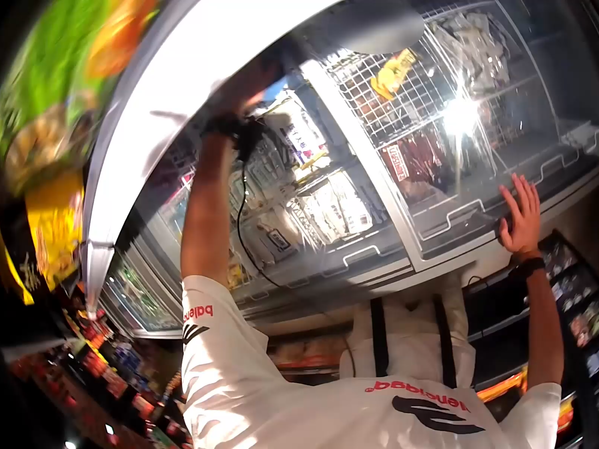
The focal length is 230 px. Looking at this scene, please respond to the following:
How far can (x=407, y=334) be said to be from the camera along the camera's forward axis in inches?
18.41

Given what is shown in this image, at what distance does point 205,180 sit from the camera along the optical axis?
27.5 centimetres

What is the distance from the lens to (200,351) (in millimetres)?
205

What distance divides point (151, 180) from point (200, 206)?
2.920ft

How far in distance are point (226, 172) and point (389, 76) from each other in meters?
0.535

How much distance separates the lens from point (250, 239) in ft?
2.688

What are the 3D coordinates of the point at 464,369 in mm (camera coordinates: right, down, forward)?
(365, 341, 347)

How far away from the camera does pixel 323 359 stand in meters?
1.520

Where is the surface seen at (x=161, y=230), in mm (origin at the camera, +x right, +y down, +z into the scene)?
(-571, 25, 824)

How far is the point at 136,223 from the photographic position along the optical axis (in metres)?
0.747

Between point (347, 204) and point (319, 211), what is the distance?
0.290 feet

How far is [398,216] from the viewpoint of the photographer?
39.7cm

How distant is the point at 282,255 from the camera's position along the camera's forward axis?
82.5 cm

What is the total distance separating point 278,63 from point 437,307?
69.2 centimetres

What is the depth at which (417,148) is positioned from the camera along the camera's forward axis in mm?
568

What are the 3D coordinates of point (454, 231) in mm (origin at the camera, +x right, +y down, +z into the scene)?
(352, 17, 439)
